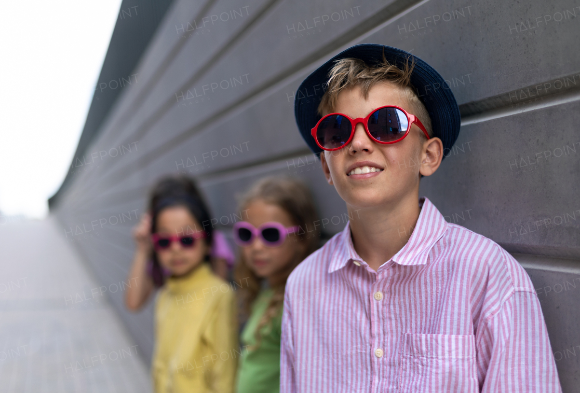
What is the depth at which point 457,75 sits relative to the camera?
60.3 inches

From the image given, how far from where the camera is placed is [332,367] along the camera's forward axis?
1.37 metres

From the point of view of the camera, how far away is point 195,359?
2.51m

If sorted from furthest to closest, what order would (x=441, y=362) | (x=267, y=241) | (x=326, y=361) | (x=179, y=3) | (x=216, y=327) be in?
(x=179, y=3) > (x=216, y=327) > (x=267, y=241) > (x=326, y=361) > (x=441, y=362)

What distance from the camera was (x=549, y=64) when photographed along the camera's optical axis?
124 centimetres

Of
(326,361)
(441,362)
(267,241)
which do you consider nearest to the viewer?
(441,362)

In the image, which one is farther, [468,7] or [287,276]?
[287,276]

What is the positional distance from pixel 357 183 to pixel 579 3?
707 mm

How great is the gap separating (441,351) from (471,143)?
713mm

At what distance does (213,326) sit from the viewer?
8.55ft

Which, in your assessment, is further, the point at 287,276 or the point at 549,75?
the point at 287,276

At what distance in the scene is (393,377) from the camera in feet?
4.04

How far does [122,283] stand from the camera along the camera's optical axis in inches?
274

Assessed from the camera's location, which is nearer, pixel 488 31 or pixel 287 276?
pixel 488 31

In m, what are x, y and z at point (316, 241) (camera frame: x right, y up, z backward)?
(0.14, -0.24, -2.33)

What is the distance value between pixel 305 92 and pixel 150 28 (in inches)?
180

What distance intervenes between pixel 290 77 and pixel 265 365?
1.53 m

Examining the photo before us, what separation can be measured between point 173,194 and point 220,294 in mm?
878

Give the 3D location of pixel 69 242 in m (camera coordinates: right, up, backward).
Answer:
(-10.37, -2.17, -20.86)

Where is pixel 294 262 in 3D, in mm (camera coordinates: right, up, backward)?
(24, -335, -2257)

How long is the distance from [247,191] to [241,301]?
2.27 ft

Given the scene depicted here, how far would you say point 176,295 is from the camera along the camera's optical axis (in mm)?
2961

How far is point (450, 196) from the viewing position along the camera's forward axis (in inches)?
63.2
